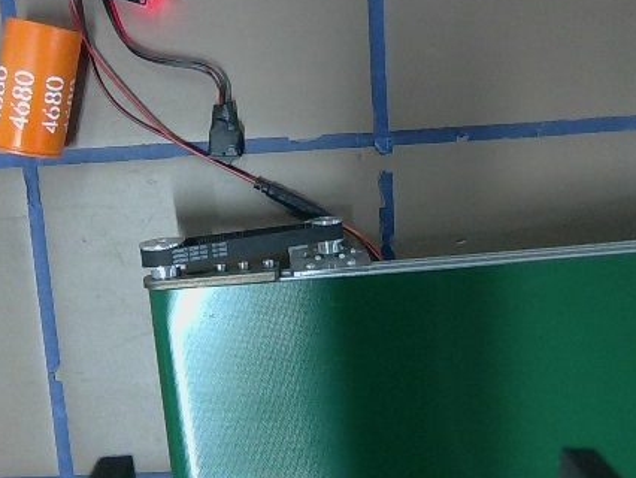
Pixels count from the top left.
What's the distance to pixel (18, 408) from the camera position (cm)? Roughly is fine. 50
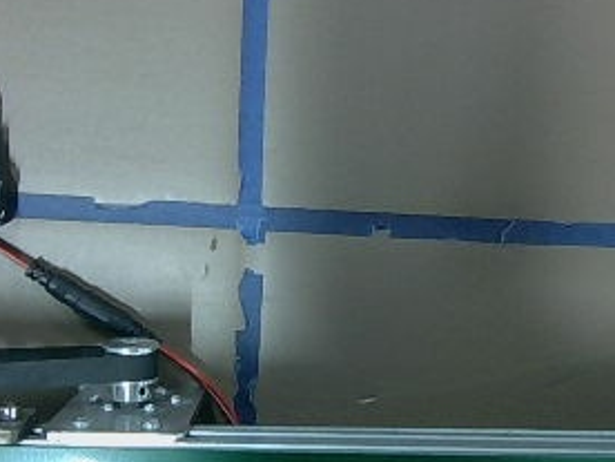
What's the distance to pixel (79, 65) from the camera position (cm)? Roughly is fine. 41
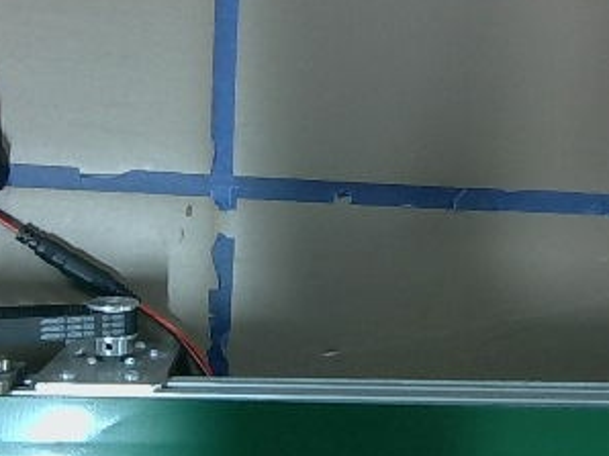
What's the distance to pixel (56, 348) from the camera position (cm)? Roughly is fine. 39
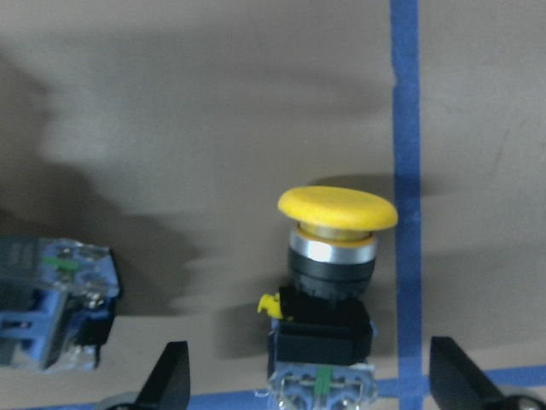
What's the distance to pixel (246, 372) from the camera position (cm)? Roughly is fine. 17
